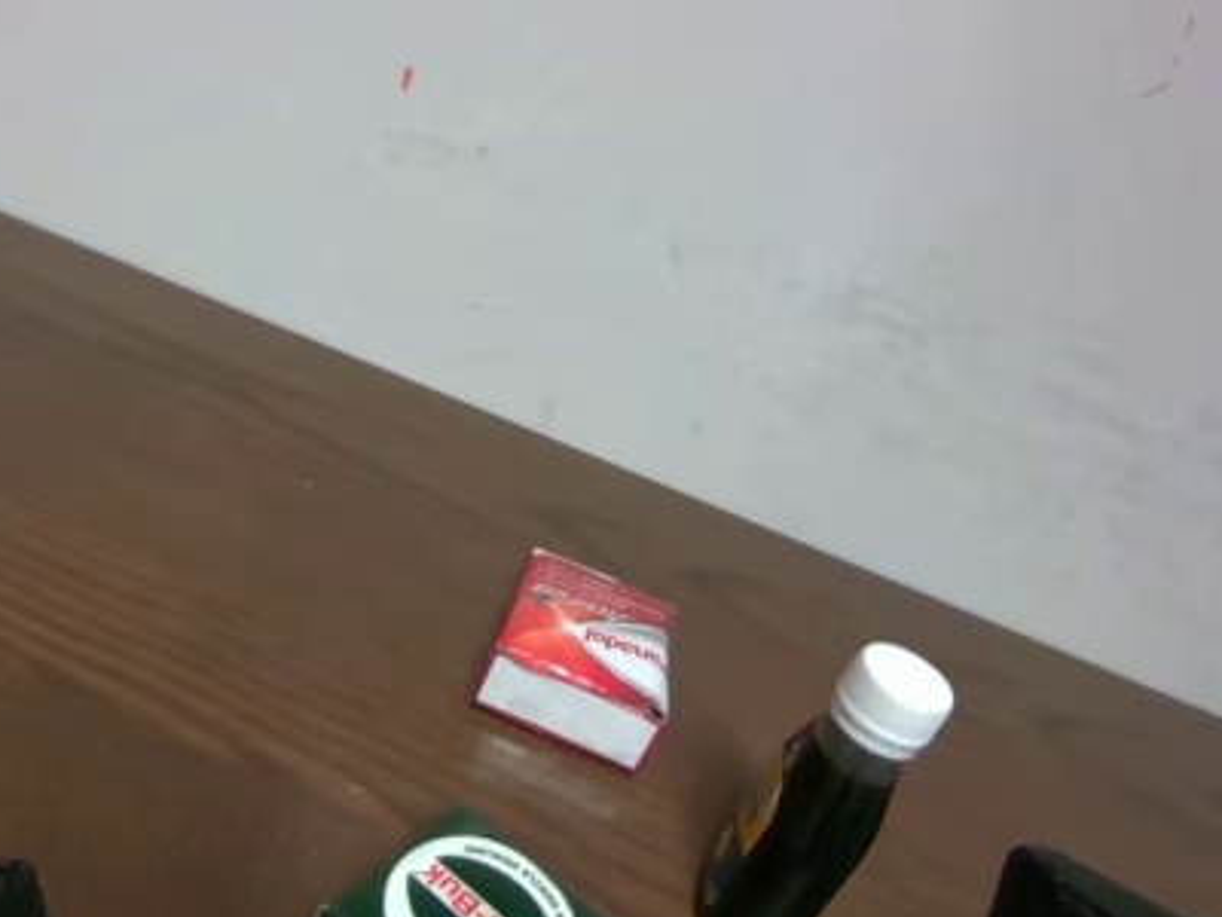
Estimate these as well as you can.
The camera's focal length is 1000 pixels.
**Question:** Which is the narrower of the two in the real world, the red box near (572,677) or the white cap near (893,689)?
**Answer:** the white cap

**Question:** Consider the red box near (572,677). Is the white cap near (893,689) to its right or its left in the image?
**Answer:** right

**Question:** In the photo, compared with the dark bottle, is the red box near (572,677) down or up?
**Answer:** up

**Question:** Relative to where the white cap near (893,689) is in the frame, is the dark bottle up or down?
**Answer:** down

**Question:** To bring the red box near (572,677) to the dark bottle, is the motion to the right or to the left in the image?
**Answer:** right

